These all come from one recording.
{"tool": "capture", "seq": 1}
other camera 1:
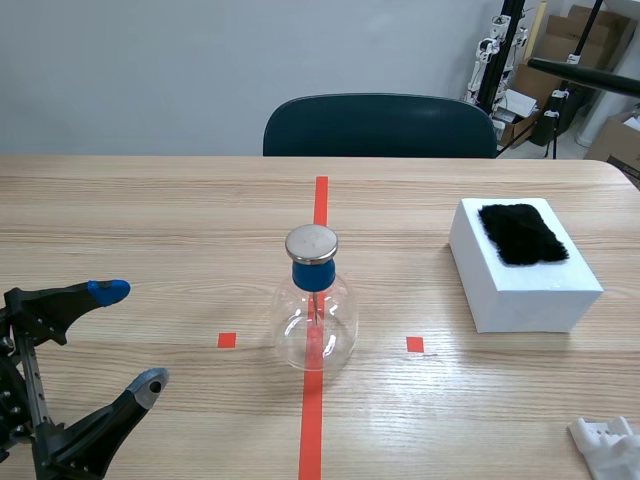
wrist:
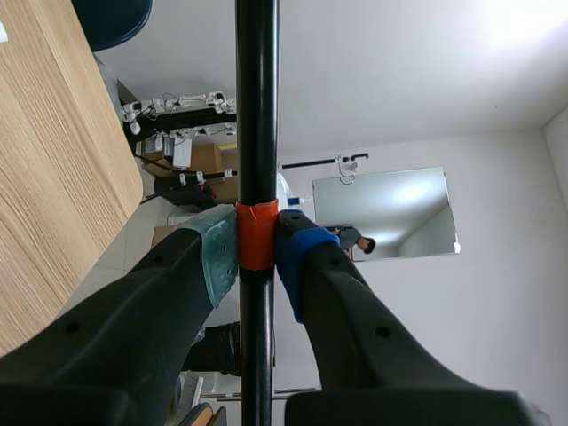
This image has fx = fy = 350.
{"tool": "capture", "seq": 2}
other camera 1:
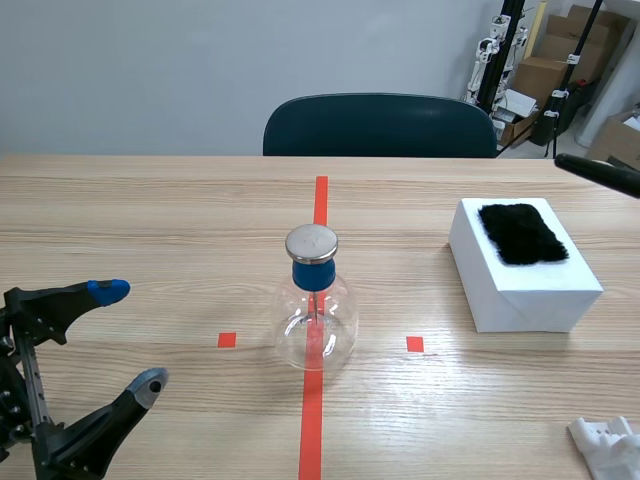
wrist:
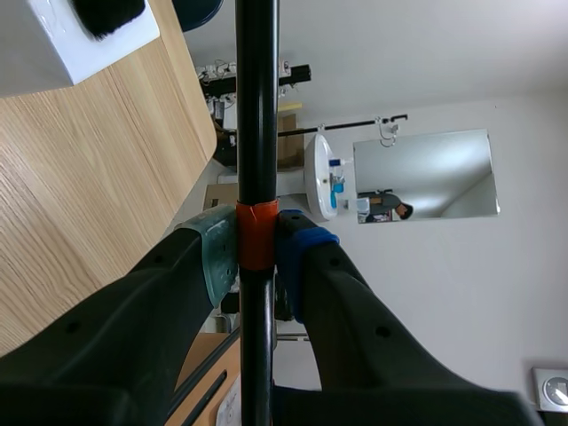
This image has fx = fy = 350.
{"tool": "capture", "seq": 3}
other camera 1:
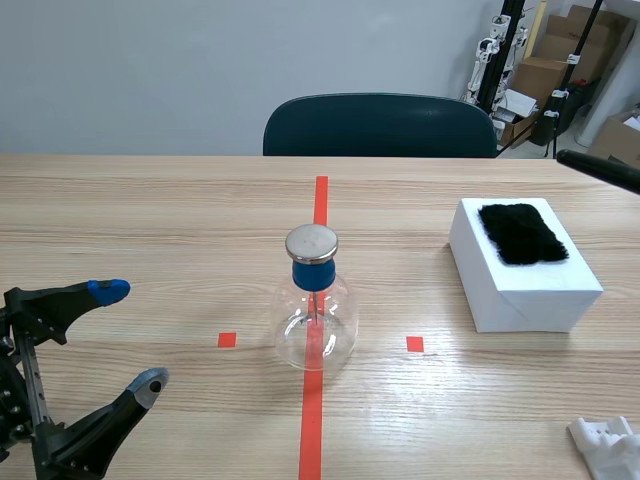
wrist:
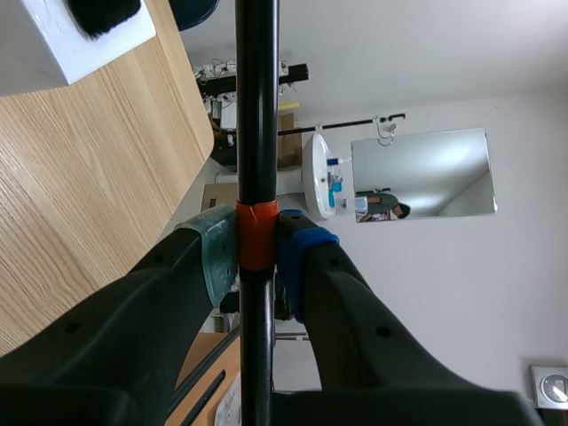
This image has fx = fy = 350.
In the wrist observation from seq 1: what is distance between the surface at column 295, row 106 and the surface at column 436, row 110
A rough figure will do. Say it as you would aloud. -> Eighty-two centimetres.
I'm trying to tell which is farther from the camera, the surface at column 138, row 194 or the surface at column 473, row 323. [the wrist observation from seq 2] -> The surface at column 473, row 323.
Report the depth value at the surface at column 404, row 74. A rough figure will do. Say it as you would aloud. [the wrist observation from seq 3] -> Two hundred seven centimetres.
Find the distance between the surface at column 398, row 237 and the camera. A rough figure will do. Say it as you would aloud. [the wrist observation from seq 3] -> Two hundred forty-one centimetres.
